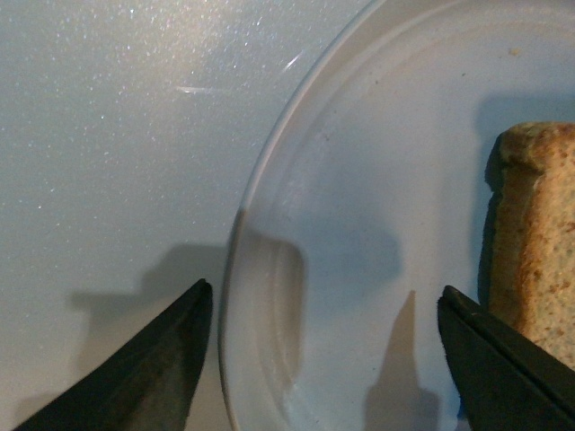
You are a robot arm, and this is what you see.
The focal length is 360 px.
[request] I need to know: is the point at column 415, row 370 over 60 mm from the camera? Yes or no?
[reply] yes
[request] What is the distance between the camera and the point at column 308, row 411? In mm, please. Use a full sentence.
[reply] Seen from the camera, the point at column 308, row 411 lies at a depth of 118 mm.
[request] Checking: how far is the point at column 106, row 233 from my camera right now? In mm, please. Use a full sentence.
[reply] The distance from the camera to the point at column 106, row 233 is 96 mm.
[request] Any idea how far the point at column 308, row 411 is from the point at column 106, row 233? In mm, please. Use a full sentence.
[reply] Between the point at column 308, row 411 and the point at column 106, row 233, the distance is 84 mm.
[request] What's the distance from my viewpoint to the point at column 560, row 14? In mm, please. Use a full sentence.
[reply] The distance between the lens and the point at column 560, row 14 is 109 mm.
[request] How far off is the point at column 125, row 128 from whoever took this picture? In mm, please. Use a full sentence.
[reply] The point at column 125, row 128 has a depth from the camera of 92 mm.
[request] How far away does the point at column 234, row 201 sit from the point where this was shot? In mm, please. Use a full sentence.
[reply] The point at column 234, row 201 appears at a camera distance of 101 mm.
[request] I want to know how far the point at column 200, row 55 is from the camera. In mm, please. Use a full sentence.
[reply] The z-distance from the camera to the point at column 200, row 55 is 92 mm.
